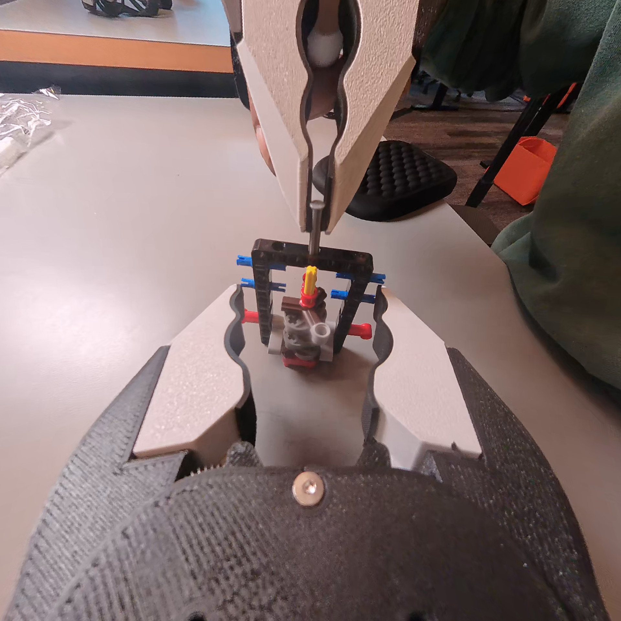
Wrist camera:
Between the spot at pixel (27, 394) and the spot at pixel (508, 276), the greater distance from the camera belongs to the spot at pixel (508, 276).
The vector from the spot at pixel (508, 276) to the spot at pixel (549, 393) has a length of 11.7 centimetres.
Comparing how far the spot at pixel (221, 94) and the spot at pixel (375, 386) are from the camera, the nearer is the spot at pixel (375, 386).
